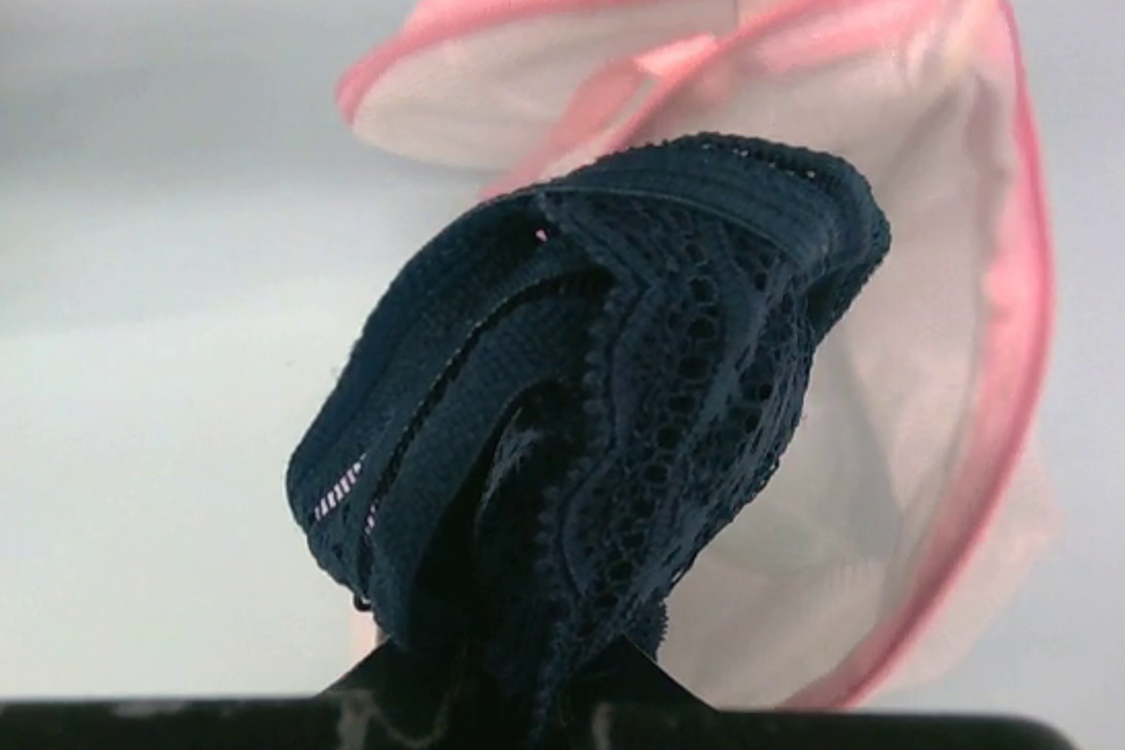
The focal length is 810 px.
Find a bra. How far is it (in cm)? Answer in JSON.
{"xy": [604, 367], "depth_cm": 7.7}
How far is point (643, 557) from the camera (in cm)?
8.0
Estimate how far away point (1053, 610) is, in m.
0.26
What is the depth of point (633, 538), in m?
0.08
